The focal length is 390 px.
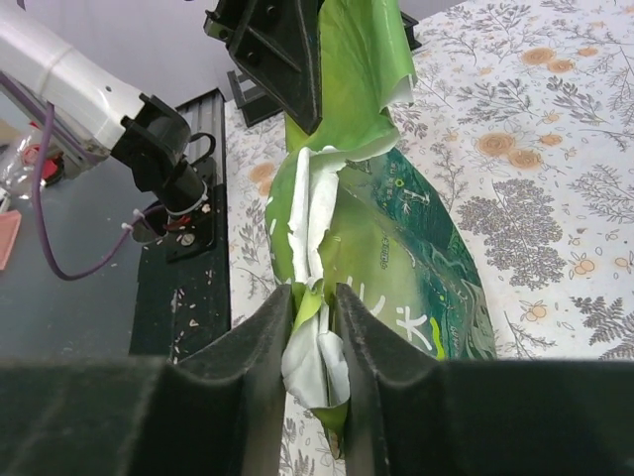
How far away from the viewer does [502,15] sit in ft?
2.009

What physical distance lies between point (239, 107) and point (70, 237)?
34.2cm

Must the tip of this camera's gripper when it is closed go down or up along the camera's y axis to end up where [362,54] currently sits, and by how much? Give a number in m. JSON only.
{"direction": "up", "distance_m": 0.106}

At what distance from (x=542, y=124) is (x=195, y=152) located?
50.7 centimetres

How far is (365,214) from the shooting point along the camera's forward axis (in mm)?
200

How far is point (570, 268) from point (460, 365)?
352mm

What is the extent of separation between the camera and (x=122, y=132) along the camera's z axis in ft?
1.408

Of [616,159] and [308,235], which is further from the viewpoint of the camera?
[616,159]

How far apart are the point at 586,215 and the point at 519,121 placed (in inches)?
6.13

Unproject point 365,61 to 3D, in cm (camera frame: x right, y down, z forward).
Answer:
(2.2, -8.2, 17.5)

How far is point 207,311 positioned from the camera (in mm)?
428

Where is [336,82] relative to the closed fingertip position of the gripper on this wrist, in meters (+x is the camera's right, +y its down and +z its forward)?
(0.012, -0.104, 0.058)

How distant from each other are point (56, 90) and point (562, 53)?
61.0 cm

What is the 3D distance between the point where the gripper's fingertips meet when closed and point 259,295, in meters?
0.275

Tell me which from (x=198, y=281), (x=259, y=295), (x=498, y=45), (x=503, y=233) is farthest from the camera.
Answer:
(x=498, y=45)

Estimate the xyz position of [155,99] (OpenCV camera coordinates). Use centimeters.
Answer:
(-19.2, -16.9, 45.8)

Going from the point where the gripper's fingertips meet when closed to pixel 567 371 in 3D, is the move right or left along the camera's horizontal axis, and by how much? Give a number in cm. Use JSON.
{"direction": "right", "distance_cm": 2.3}

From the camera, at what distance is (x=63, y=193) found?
0.725 m

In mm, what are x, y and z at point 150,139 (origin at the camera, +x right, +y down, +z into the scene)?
(-188, -116, 436)

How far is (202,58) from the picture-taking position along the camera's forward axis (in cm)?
72.5

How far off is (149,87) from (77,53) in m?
0.349

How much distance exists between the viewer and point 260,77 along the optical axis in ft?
0.811

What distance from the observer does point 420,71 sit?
0.585 m

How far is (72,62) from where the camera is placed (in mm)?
402

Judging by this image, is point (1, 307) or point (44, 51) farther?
point (1, 307)

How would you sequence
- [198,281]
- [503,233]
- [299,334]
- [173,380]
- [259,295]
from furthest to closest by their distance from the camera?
[198,281] → [259,295] → [503,233] → [299,334] → [173,380]
